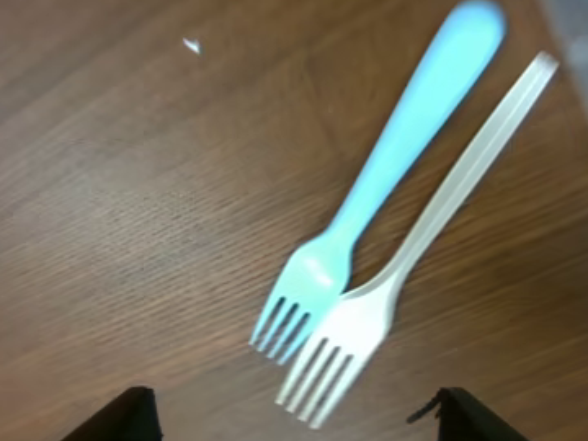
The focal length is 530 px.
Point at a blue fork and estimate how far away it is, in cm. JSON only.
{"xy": [312, 278], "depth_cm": 22.5}
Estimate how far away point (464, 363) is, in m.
0.221
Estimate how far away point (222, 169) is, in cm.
22.7
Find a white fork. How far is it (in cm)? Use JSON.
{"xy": [350, 335], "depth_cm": 22.6}
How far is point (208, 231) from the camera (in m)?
0.233
